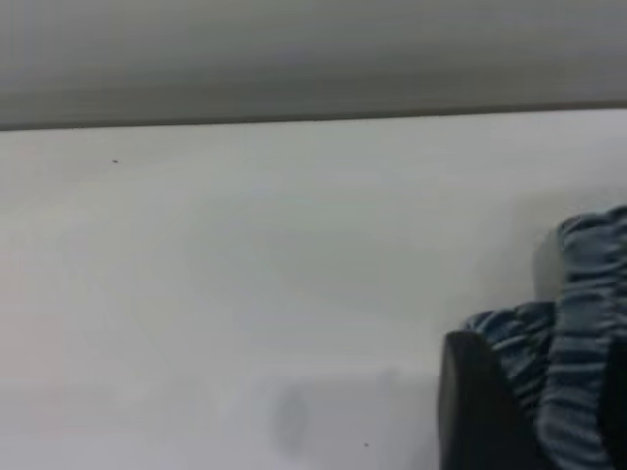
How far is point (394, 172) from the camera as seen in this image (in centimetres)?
26.2

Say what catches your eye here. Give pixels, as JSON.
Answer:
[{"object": "ruched waistband", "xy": [582, 323]}]

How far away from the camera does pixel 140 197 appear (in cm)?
27.1

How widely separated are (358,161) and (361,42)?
0.067 m

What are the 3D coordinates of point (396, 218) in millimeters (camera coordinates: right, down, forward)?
(32, -10, 253)

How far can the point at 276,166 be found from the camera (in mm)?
269

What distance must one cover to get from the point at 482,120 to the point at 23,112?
0.790ft

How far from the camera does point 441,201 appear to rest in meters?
0.254

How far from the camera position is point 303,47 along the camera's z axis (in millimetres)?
293

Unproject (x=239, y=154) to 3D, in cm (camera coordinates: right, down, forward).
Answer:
(-3.7, -4.0, 27.4)

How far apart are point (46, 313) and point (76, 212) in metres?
0.047

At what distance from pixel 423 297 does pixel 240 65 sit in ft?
0.491

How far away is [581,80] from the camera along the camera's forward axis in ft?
0.955

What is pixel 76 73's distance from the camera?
12.21 inches

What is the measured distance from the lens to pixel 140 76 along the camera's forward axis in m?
0.308
